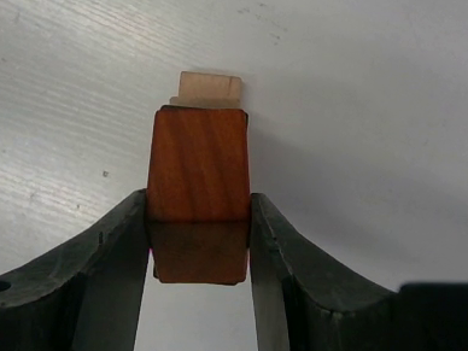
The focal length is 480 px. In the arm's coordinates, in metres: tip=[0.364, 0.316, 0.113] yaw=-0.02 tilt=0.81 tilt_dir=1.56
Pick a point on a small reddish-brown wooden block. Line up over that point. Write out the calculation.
Small reddish-brown wooden block: pixel (199, 158)
Going straight down, the gripper lands at: (199, 203)
Gap right in the picture ≈ 0.001 m
Gap up in the picture ≈ 0.015 m
Picture right, in the arm's axes = (cos(yaw), sin(yaw)) = (cos(-0.02), sin(-0.02)) = (1.000, -0.020)
Picture up, in the arm's axes = (-sin(yaw), cos(yaw)) = (0.020, 1.000)
Move = gap right * picture right + gap up * picture up = 0.001 * (1.000, -0.020) + 0.015 * (0.020, 1.000) = (0.001, 0.015) m
Target = tip + move = (0.364, 0.316) + (0.001, 0.015) = (0.365, 0.331) m
Distance to move = sqrt(0.001^2 + 0.015^2) = 0.015 m
Already lined up (within 0.02 m)? 0.015 < 0.02, so yes
